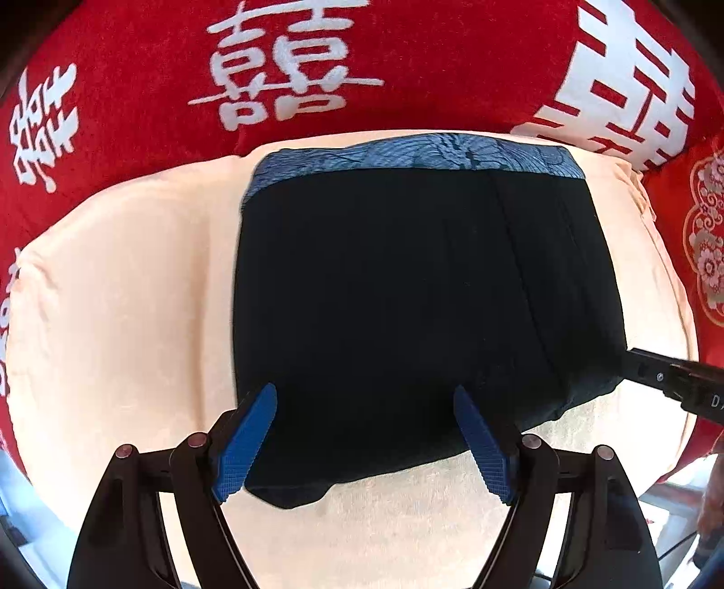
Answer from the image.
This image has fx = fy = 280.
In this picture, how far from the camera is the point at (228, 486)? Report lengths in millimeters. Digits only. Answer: 62
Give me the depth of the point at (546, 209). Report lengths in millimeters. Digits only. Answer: 149
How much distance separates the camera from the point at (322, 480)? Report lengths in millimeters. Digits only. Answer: 116
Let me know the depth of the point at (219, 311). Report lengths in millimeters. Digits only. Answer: 212
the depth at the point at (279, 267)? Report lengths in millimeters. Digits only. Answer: 140
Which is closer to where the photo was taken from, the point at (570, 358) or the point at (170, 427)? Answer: point at (570, 358)
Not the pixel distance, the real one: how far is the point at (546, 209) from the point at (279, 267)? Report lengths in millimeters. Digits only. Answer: 172
